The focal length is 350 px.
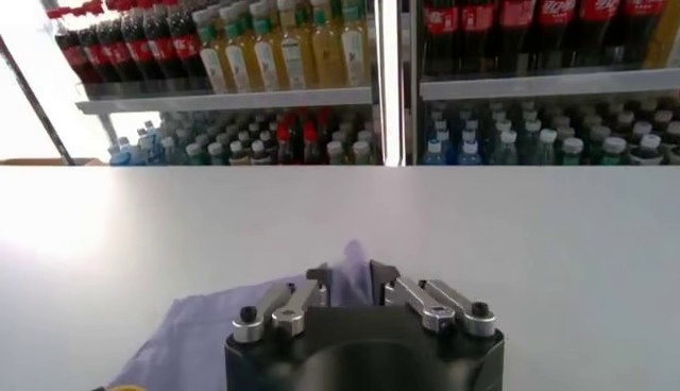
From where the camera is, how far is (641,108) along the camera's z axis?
74.9 centimetres

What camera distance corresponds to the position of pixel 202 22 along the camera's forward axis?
2.636 feet

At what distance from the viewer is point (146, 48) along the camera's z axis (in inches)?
33.52

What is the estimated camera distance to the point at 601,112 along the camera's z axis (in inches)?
30.36

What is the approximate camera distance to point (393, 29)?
0.636m

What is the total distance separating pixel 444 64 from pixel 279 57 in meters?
0.375

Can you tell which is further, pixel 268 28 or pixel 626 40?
pixel 268 28

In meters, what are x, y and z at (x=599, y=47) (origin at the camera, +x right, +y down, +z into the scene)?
(0.485, -0.288, 0.662)

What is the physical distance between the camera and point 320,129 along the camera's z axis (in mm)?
887

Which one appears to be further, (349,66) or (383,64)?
(349,66)

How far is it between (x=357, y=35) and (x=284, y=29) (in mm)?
171

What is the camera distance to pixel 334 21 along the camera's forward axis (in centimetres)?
76.2

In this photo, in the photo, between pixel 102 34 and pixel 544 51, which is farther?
pixel 102 34

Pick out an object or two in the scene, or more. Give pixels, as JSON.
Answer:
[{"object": "purple fabric", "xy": [180, 341]}]

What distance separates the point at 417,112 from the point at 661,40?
45.0 cm

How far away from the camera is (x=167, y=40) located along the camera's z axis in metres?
0.831

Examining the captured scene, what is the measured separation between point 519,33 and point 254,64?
1.878 feet

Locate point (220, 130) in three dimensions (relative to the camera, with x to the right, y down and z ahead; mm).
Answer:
(-350, -197, 999)
